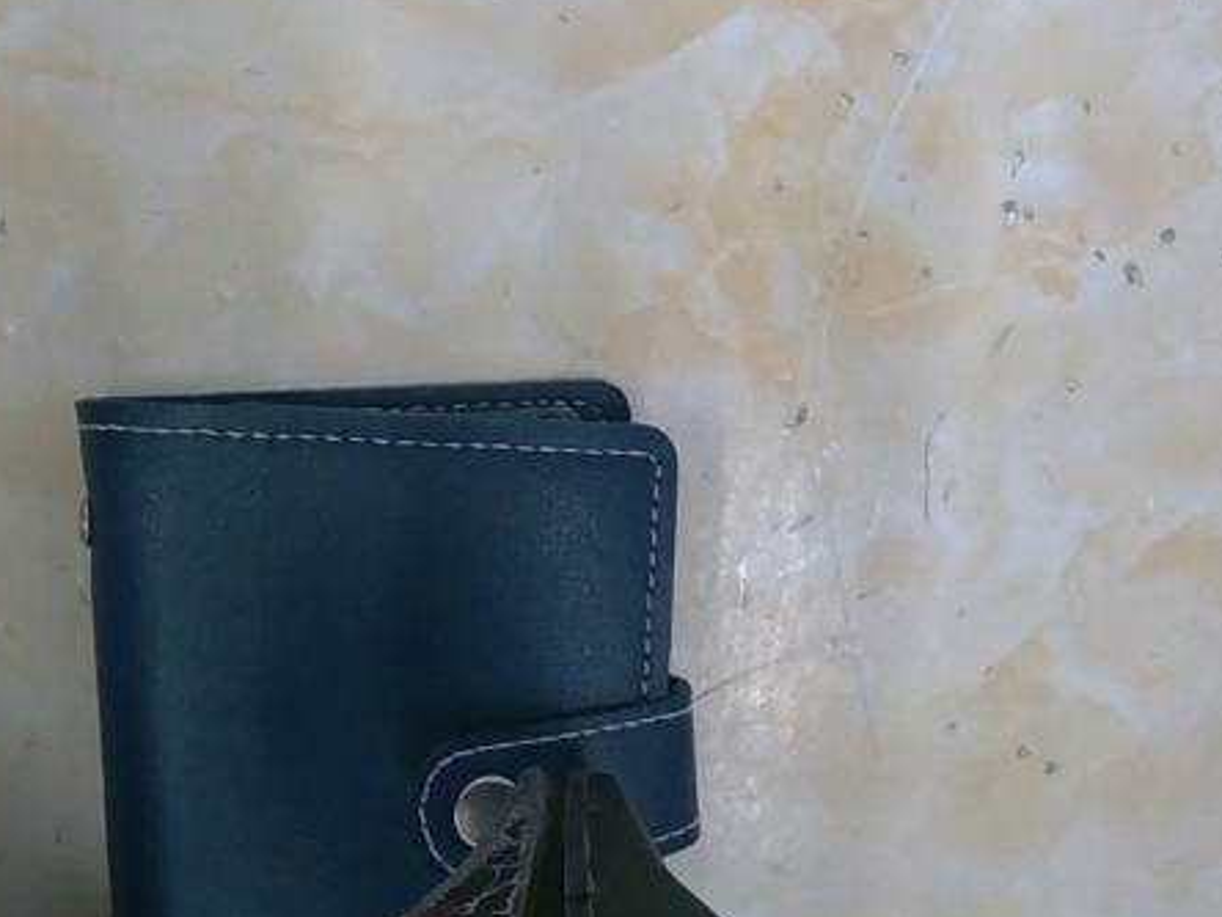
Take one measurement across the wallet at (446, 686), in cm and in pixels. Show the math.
Real size: about 7.8 cm
Edge pixels: (100, 709), (669, 672)
Size in the image = sqrt((669 - 100)^2 + (709 - 672)^2) = 570 px
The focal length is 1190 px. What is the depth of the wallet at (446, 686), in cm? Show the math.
Depth = focal length * real size / size in the image = 1190 * 7.8 / 570 = 16.3 cm
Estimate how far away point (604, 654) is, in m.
0.161
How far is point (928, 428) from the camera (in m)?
0.176
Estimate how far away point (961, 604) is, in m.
0.182
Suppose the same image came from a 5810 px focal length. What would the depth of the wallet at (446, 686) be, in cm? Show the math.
Depth = focal length * real size / size in the image = 5810 * 7.8 / 570 = 79.5 cm
